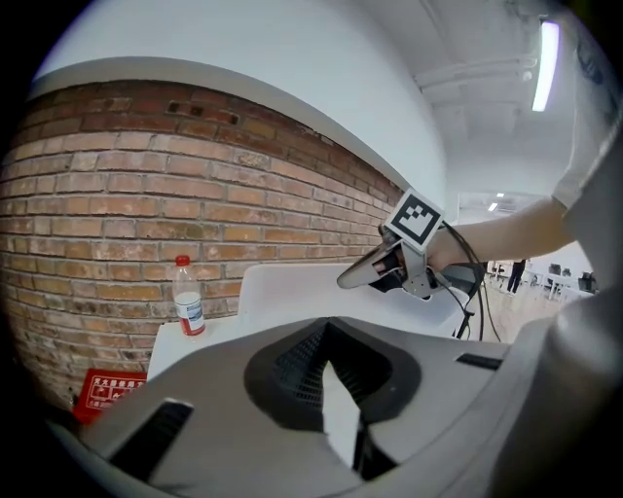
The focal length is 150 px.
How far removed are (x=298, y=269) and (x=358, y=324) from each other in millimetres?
224

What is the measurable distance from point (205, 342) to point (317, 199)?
0.585 metres

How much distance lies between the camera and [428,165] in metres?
1.074

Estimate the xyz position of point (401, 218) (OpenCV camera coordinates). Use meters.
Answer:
(0.108, -0.036, 0.179)

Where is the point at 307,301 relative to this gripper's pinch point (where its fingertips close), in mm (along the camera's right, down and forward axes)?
(-39, 78, 220)

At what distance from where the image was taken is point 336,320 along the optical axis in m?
0.098

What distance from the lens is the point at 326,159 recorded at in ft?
1.808

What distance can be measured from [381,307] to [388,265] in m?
0.222

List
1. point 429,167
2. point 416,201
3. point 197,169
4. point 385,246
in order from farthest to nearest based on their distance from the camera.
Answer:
1. point 429,167
2. point 197,169
3. point 385,246
4. point 416,201

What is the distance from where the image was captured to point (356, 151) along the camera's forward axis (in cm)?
56.6

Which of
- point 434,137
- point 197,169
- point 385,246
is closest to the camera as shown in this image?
point 385,246

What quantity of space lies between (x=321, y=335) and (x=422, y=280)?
7.21 inches

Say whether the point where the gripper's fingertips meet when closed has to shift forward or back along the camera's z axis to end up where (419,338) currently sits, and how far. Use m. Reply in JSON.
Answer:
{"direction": "back", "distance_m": 0.046}

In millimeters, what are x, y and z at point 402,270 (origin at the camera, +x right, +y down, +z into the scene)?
(125, 40, 206)

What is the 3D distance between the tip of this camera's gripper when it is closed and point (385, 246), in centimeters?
13.9

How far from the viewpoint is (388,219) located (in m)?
0.185

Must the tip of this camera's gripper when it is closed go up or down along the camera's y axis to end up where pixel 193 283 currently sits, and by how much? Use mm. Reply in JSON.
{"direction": "down", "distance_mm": 34}

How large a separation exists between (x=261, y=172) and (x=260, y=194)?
68mm

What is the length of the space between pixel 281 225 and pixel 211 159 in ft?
0.966

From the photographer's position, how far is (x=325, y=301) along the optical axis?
1.151 feet

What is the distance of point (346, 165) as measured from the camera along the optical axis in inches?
24.54

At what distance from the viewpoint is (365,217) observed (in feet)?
2.530

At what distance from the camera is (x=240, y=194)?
1.273ft

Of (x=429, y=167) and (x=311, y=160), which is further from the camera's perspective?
(x=429, y=167)

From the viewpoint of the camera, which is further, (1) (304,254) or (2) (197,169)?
(1) (304,254)

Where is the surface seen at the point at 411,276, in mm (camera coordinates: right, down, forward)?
(133, 47, 193)

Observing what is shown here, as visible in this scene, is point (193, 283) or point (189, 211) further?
point (189, 211)
